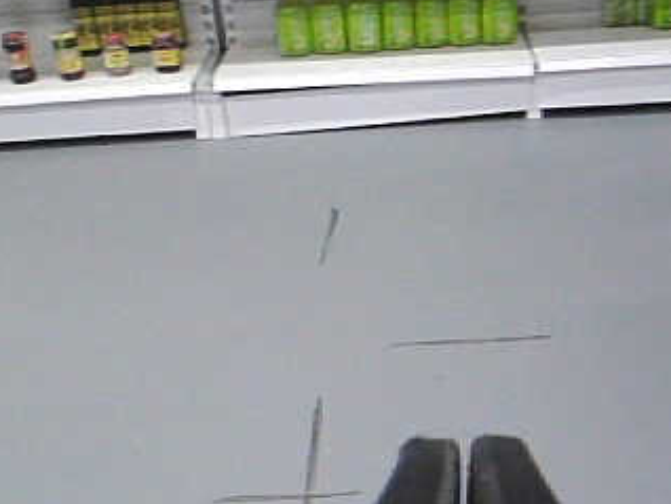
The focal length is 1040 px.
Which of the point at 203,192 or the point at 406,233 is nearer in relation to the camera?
the point at 406,233

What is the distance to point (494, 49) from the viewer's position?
3.059m

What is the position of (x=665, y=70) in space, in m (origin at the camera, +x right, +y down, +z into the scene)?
(0.933, -0.517, 2.890)

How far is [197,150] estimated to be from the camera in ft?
9.723

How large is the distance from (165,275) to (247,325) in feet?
1.048

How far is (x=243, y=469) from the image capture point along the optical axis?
5.450ft

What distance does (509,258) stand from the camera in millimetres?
2210

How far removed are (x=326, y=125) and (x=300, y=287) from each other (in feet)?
3.105

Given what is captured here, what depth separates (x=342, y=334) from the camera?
78.61 inches

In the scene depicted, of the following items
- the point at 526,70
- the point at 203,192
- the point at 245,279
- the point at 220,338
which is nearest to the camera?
the point at 220,338

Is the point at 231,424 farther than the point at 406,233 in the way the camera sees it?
No

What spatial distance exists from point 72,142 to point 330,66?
2.491ft

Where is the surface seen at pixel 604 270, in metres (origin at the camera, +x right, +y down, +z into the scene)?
(0.552, 0.040, 2.111)

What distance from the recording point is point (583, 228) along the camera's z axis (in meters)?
2.300

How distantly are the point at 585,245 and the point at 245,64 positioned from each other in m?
1.330

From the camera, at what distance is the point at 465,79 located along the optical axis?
292.8 centimetres

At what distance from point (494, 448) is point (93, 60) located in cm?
319.6

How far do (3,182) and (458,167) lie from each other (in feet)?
3.894

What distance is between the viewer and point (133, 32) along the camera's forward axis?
3.164 meters

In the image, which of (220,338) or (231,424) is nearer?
(231,424)

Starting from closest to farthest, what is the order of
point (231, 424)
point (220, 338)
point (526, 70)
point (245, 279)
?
point (231, 424) < point (220, 338) < point (245, 279) < point (526, 70)

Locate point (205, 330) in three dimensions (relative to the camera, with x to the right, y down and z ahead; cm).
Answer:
(-25.0, 15.2, 206.6)

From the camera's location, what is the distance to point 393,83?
2.947 m
